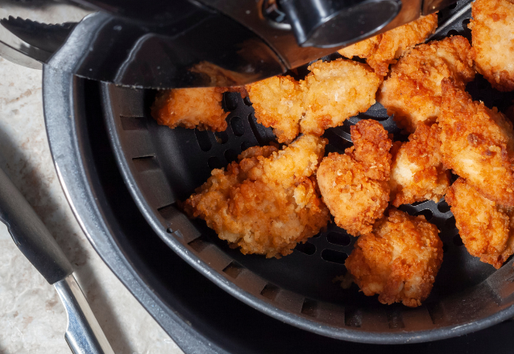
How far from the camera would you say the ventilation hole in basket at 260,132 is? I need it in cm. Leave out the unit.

31.2

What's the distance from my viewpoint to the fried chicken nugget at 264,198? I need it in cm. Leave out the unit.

27.9

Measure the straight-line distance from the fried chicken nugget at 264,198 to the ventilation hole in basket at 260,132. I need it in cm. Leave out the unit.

4.7

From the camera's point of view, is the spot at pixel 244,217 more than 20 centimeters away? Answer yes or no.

yes

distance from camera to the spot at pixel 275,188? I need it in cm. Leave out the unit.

28.1

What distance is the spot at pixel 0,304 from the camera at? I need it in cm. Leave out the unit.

32.3

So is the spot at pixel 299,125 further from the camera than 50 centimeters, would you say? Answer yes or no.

no

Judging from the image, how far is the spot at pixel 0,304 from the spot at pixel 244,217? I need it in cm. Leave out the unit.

15.0

